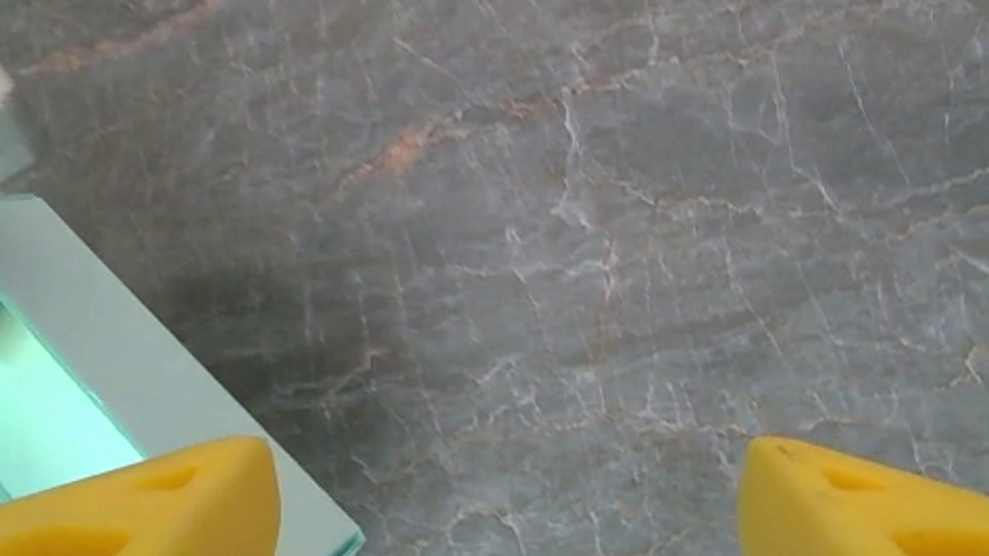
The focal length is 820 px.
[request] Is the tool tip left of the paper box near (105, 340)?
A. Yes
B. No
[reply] B
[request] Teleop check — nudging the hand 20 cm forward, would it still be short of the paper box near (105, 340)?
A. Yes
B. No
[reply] B
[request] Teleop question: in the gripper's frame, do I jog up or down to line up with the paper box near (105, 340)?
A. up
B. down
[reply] B
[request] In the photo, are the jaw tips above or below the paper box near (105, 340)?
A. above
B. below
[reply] B
